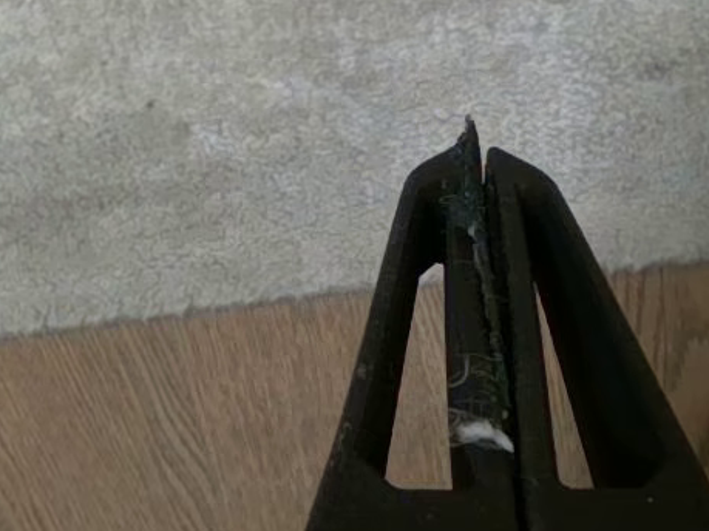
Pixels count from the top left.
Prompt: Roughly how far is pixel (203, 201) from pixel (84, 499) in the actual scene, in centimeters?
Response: Roughly 20.4 cm.

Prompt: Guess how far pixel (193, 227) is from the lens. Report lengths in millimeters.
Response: Roughly 487 mm.

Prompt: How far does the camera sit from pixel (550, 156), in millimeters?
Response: Roughly 452 mm.

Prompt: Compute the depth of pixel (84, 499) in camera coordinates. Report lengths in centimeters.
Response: Roughly 57.5 cm.

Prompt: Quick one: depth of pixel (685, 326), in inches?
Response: Roughly 20.1 in.

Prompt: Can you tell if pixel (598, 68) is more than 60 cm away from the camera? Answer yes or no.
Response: No.

